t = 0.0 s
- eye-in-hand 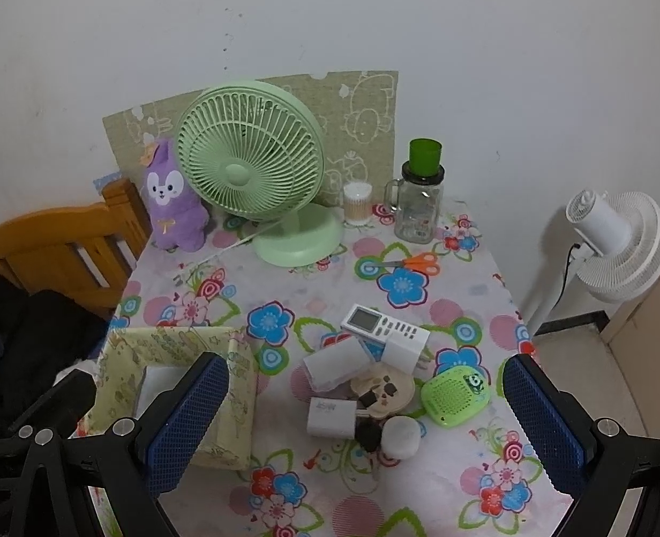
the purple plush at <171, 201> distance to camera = 56.2 centimetres.
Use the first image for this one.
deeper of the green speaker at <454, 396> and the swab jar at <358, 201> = The swab jar.
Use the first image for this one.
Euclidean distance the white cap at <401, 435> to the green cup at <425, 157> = 39.4 centimetres.
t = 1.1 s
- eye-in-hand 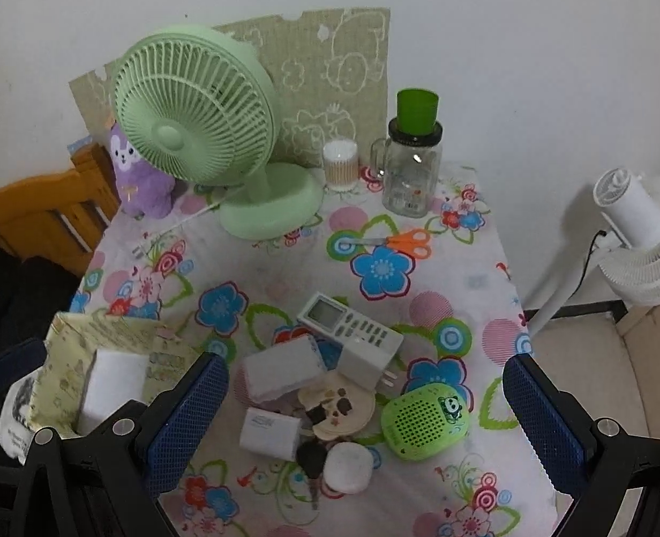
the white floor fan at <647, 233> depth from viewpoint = 38.9 centimetres.
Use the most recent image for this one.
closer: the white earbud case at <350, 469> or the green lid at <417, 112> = The white earbud case.
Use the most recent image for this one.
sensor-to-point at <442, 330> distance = 36.9 centimetres.
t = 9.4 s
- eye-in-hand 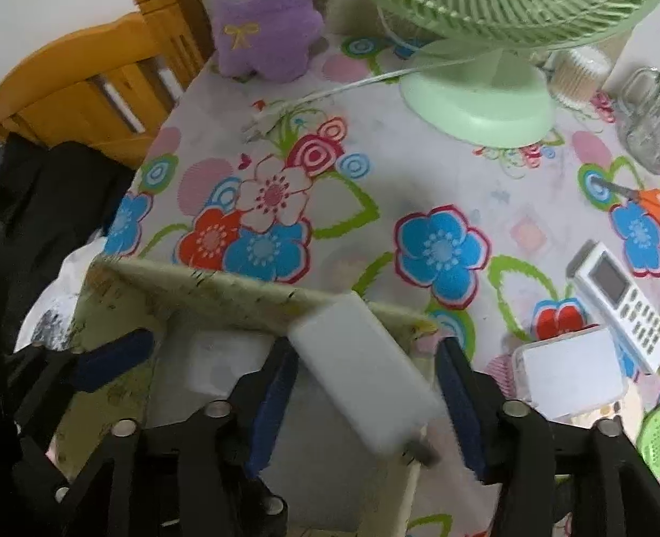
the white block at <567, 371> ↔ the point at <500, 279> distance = 8.7 centimetres.
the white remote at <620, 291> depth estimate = 18.7 centimetres.
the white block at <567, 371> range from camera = 16.5 centimetres.
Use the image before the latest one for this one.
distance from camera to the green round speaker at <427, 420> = 30.2 centimetres.
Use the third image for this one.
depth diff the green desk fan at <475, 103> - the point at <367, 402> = 18.0 centimetres.
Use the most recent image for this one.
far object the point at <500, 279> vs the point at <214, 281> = The point at <500, 279>.
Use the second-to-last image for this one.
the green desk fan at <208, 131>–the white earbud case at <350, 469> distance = 35.3 centimetres.
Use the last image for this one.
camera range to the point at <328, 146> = 28.5 centimetres.
